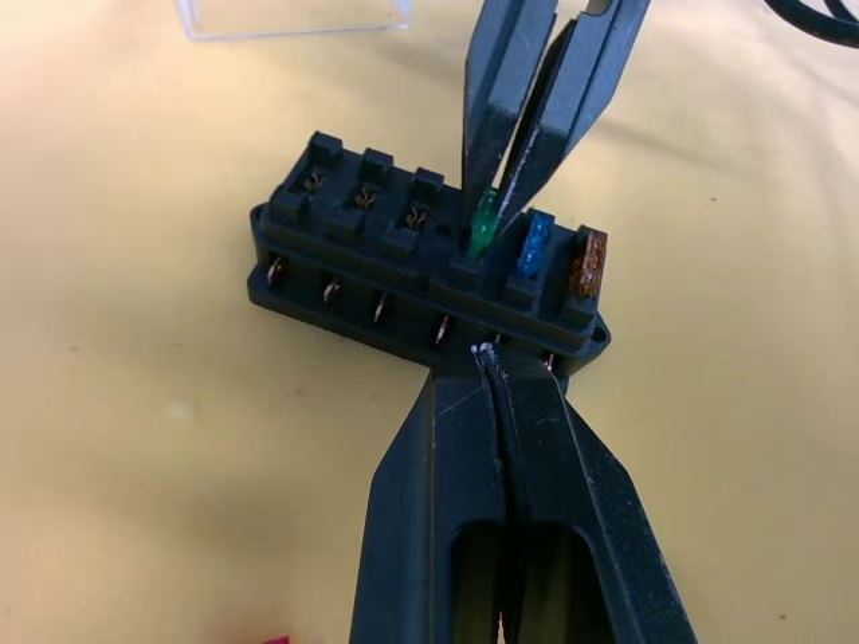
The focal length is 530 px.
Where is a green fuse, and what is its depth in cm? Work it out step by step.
Pixel: (485, 222)
Edge pixels: (478, 256), (490, 190)
Apparent size = √((490 - 478)² + (256 - 190)²) = 67 px
Real size ≈ 1.7 cm
Depth = focal length · real size / apparent size = 530 · 1.7 / 67 = 13.4 cm
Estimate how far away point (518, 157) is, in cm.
12.7
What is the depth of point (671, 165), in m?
0.216
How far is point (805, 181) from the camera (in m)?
0.227
